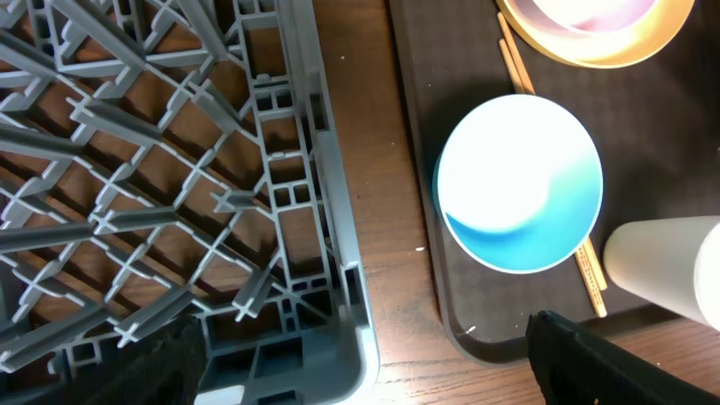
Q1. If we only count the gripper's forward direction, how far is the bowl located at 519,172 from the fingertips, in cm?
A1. ~19.9 cm

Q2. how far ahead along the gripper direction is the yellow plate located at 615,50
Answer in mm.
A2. ~250 mm

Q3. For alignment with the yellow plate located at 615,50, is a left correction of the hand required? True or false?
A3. false

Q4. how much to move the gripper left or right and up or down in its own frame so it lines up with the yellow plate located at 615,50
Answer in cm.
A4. right by 20.7 cm, then up by 5.5 cm

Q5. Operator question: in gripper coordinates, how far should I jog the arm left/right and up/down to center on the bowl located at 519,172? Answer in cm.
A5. right by 12.4 cm, then down by 3.3 cm

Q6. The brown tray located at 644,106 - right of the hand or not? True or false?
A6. true

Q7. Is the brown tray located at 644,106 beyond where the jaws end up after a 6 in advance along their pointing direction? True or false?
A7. true

